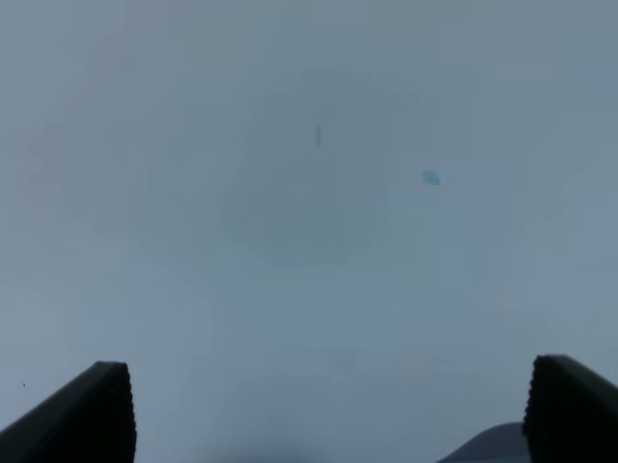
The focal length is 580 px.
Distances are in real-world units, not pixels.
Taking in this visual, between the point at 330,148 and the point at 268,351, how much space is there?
0.133 metres

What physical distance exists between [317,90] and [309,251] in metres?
0.098

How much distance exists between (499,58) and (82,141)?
0.250m

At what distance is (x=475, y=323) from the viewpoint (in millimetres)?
378

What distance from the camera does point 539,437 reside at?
0.373 ft

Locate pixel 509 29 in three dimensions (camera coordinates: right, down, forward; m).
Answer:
(0.115, -0.121, 0.347)

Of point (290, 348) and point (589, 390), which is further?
point (290, 348)

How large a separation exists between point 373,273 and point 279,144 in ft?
0.326

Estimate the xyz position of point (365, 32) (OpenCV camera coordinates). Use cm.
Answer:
(3.0, -11.9, 34.7)

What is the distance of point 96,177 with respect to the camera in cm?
34.5

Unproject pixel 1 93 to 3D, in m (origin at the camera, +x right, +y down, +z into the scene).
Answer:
(-0.173, -0.078, 0.327)

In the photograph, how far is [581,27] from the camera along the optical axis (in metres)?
0.348

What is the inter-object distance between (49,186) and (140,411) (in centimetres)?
26.4

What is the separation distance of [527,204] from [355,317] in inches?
5.03

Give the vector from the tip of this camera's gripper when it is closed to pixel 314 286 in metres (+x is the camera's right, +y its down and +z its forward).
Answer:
(-0.003, 0.003, 0.242)

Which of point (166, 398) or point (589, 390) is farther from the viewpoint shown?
point (166, 398)

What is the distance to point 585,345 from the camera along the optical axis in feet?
1.278

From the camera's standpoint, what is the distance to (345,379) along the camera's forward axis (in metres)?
0.377

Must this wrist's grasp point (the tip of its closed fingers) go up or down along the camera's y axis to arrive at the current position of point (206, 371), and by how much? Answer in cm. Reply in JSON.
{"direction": "down", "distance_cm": 5.6}

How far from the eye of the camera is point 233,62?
1.124 feet

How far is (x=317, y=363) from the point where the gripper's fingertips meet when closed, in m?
0.255

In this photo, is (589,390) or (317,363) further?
(317,363)

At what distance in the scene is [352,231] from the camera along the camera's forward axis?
0.363 m

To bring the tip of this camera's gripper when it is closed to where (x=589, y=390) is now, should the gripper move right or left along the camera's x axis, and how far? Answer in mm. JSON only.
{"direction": "right", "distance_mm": 43}

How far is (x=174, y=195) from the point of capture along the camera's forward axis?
0.351 meters
